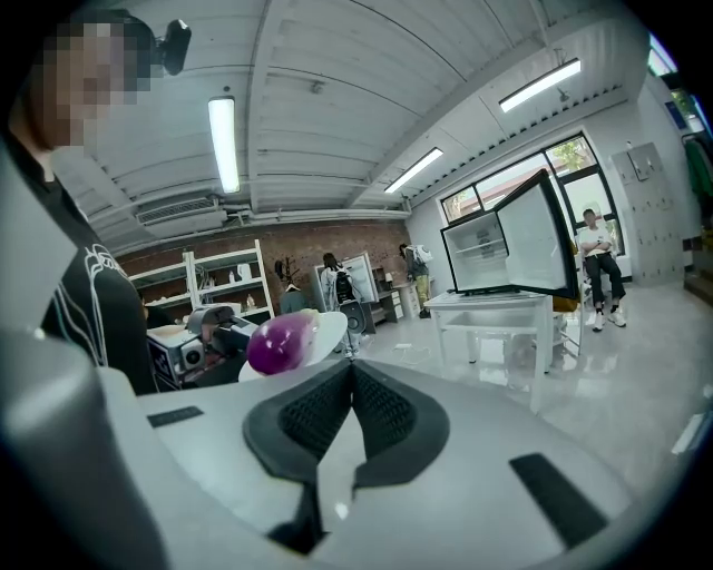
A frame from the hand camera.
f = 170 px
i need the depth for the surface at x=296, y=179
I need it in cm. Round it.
Maybe 219 cm.
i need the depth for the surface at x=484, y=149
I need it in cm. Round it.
Maybe 232 cm.
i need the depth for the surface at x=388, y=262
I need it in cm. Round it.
Maybe 422 cm.
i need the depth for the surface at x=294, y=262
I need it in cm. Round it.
Maybe 311 cm.
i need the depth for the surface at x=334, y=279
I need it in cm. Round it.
Maybe 218 cm.
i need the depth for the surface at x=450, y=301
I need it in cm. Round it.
Maybe 108 cm.
